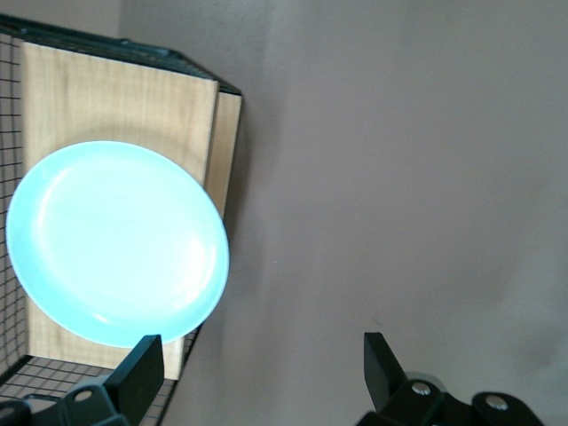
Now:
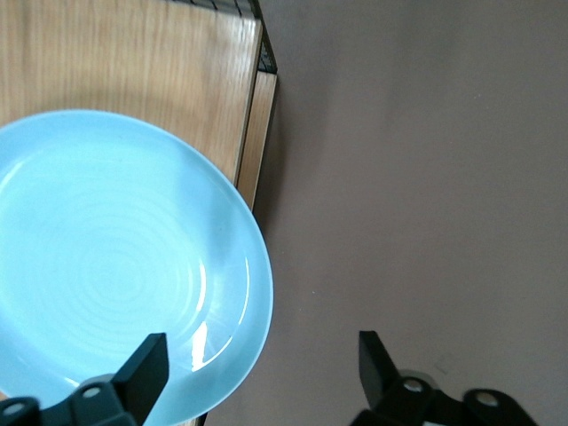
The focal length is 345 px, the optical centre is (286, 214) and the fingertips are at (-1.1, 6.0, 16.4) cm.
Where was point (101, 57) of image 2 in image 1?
[114, 104]
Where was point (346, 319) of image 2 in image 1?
[300, 283]
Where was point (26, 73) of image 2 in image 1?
[65, 114]
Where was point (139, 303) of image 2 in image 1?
[144, 263]
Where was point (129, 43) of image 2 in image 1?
[132, 96]
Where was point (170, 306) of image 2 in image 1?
[164, 266]
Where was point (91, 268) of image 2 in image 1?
[112, 240]
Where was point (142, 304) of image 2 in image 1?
[146, 264]
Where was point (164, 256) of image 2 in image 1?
[160, 233]
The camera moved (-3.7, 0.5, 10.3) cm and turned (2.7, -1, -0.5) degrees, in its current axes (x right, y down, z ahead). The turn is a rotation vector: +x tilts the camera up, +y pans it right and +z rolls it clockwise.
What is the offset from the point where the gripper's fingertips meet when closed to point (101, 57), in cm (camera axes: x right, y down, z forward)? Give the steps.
Match in image 1: (114, 104)
Lens distortion: small
Without the rotation = (114, 104) rotated by (-2.7, 1, 0.5) degrees = (125, 121)
Disparity in y = 121 - 57 = 64 px
Pixels from centre = 121 - 214 = -93 px
Depth = (focal length · move down - pixels from centre · move ahead) / disparity = (345 · 0.5 - (-93) · 10.3) / 64 = (172.5 - (-957.9)) / 64 = 1130.4 / 64 = 17.7 cm
Right of the camera ≈ -9.6 cm
Down from the camera ≈ -8.2 cm
Offset = (right, down, depth) - fingertips = (-9.6, -8.2, 17.7) - (-1.1, 6.0, 16.4) = (-8.5, -14.2, 1.3) cm
Would the fingertips close on that exact spot? no
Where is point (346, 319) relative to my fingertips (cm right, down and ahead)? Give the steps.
Match in image 1: (300, 283)
Lens distortion: small
Without the rotation = (300, 283) rotated by (-2.7, 1, 0.5) degrees = (306, 300)
Disparity in x = 306 - 346 = -40 px
Pixels from centre = 306 - 286 = 20 px
Depth = (focal length · move right - pixels from centre · move ahead) / disparity = (345 · (-3.7) - 20 · 10.3) / (-40) = (-1276.5 - 206) / (-40) = -1482.5 / (-40) = 37.1 cm
Right of the camera = (x - centre x) · depth / focal length = (346 - 286) · 37.1 / 345 = 6.5 cm
Down from the camera = (y - centre y) · depth / focal length = (319 - 214) · 37.1 / 345 = 11.3 cm
Offset = (right, down, depth) - fingertips = (6.5, 11.3, 37.1) - (-1.1, 6.0, 16.4) = (7.6, 5.3, 20.7) cm
Would the fingertips close on that exact spot? no
